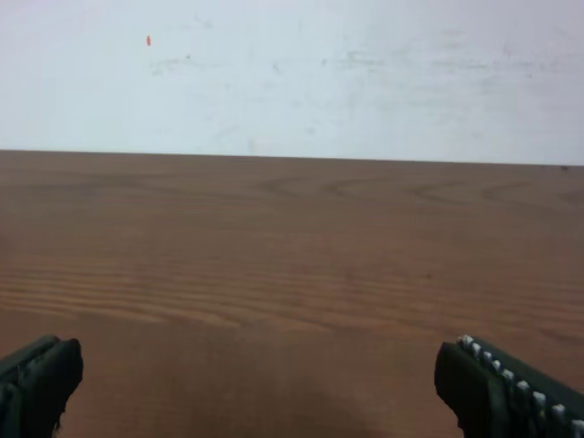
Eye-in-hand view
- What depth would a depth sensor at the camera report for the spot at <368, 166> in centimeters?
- 59.7cm.
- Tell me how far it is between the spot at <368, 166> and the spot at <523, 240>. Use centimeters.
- 22.9cm.
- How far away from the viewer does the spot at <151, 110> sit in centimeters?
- 58.0cm.
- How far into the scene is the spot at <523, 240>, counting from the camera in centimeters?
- 44.7cm.
